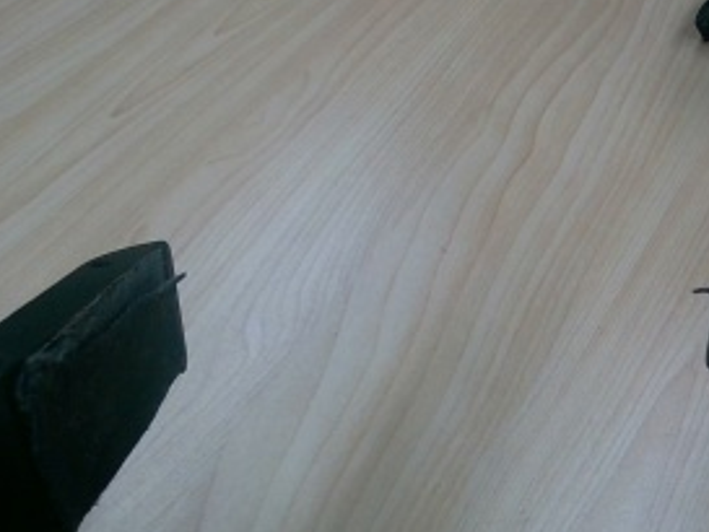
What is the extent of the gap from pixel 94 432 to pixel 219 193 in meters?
0.21

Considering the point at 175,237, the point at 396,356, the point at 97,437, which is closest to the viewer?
the point at 97,437

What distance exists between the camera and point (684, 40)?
310mm

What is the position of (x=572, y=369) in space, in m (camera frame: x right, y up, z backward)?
(0.089, -0.042, -0.221)

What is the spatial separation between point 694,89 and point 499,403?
0.21 meters

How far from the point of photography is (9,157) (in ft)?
0.95

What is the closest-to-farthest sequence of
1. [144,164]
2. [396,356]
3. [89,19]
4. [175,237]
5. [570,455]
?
[570,455], [396,356], [175,237], [144,164], [89,19]

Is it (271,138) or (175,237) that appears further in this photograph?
(271,138)

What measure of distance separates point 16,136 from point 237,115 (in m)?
0.11

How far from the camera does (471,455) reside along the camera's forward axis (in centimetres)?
20.8

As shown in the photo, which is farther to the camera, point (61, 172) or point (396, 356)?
point (61, 172)

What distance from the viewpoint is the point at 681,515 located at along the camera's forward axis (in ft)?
0.63

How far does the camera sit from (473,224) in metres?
0.26

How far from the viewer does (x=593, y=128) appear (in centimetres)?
28.1

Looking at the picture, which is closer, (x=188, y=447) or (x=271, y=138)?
(x=188, y=447)

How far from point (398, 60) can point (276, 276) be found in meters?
0.14

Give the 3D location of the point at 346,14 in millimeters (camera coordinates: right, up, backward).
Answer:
(-4, 148, -332)

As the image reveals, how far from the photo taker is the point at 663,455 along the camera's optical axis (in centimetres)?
20.2

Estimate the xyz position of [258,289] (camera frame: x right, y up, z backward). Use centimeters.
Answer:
(-4.1, -1.0, -24.7)

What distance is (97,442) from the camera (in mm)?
72

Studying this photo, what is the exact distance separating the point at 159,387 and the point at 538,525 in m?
0.16

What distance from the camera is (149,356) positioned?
0.275ft

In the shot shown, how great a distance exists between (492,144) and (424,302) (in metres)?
0.10
